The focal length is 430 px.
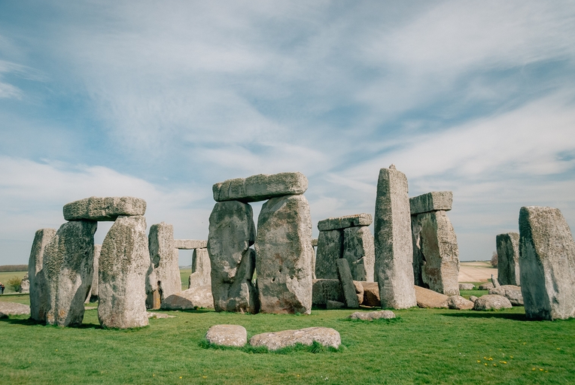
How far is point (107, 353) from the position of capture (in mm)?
7312

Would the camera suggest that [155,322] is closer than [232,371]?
No

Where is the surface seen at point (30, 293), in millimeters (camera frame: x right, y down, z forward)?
(-6858, 2704, 11536)

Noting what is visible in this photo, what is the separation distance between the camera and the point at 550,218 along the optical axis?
33.1 feet

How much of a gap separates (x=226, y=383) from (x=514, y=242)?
1877 cm

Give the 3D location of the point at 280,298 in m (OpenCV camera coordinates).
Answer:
(-0.21, 3.16, 12.91)

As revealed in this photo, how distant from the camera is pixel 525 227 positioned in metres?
10.1

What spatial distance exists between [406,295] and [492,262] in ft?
119

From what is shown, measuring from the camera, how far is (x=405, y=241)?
1397 cm

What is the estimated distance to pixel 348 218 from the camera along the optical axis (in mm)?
21967

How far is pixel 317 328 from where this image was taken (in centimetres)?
760

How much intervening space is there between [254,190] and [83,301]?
576cm

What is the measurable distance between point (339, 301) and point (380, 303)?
1.48 m

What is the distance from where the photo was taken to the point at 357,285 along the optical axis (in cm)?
1527

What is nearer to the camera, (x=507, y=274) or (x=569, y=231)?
(x=569, y=231)

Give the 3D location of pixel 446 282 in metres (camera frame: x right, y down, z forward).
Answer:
(6.28, 3.55, 17.09)

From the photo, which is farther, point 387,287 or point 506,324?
point 387,287

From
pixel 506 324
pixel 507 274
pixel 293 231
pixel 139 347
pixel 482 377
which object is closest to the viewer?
pixel 482 377

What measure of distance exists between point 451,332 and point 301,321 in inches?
143

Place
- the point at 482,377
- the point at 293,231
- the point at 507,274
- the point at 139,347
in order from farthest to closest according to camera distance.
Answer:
1. the point at 507,274
2. the point at 293,231
3. the point at 139,347
4. the point at 482,377

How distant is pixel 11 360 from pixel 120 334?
256cm

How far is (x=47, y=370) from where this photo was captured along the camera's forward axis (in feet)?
20.4

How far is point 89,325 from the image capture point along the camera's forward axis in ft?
34.1
